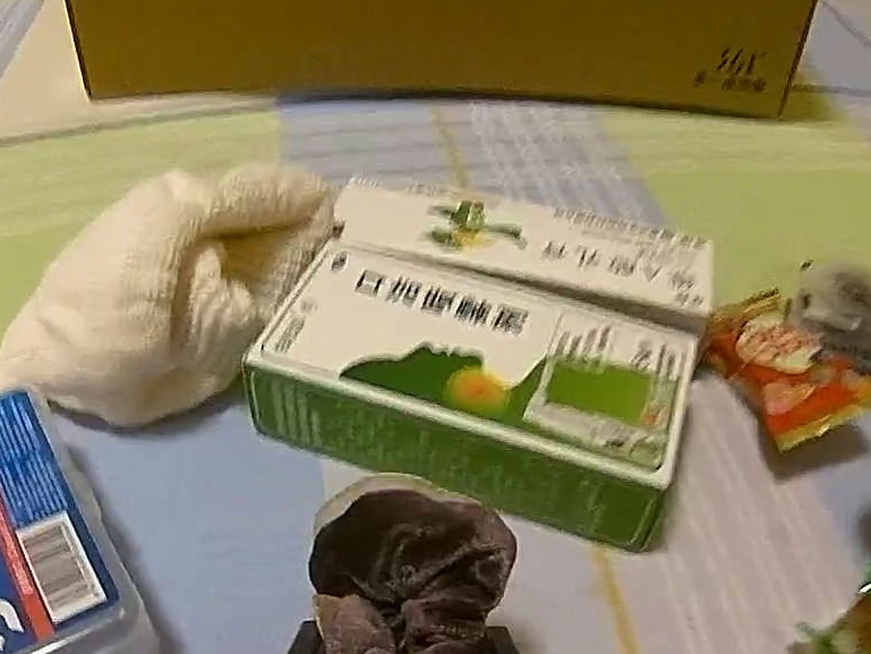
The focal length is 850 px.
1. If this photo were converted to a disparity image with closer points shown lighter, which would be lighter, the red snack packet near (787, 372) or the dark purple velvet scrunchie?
the dark purple velvet scrunchie
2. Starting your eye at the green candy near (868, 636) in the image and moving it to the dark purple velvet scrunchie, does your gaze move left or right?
left
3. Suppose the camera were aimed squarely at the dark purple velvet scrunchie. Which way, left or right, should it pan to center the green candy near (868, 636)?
right
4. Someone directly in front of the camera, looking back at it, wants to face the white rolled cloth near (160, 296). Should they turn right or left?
right
